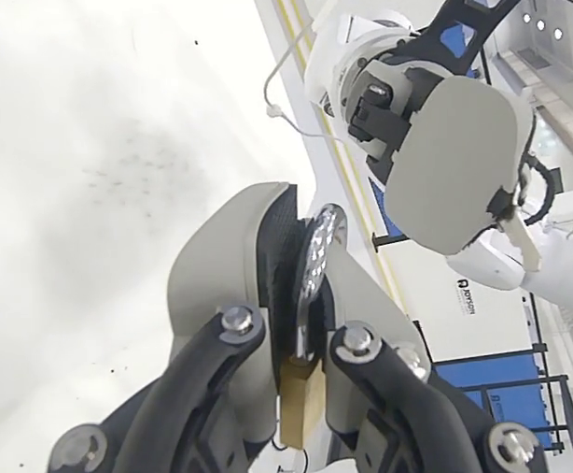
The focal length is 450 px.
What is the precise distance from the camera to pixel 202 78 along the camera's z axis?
18.19 inches

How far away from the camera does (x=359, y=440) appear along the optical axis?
0.298 ft

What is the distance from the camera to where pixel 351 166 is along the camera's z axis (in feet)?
11.753

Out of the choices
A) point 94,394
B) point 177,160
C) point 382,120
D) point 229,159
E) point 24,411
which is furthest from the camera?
point 229,159

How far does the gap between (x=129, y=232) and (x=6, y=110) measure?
10.7 centimetres

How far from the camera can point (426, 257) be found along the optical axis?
380.8 cm

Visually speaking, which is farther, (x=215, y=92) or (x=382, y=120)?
(x=215, y=92)

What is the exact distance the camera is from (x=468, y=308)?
3.938 m

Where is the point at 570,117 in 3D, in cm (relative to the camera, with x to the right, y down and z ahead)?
(392.7, -164.3, 585.3)

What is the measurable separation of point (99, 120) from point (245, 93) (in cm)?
27.2

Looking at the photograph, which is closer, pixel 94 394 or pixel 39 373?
pixel 39 373

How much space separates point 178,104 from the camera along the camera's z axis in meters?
0.412

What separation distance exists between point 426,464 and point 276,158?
1.855 ft

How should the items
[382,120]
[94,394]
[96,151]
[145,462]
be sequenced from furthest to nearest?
[96,151] > [94,394] > [382,120] > [145,462]

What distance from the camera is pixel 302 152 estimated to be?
71.8 centimetres

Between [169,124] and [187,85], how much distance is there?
64 mm

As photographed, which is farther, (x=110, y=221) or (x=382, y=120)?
(x=110, y=221)

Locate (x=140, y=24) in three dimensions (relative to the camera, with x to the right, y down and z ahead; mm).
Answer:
(-125, -180, 380)

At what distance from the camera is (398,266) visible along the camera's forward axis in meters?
3.950

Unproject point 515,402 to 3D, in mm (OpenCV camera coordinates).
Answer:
(1847, 1340, 3486)

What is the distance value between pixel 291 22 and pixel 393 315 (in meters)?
3.227

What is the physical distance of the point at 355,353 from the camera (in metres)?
0.089

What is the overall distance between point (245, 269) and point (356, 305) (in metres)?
0.027
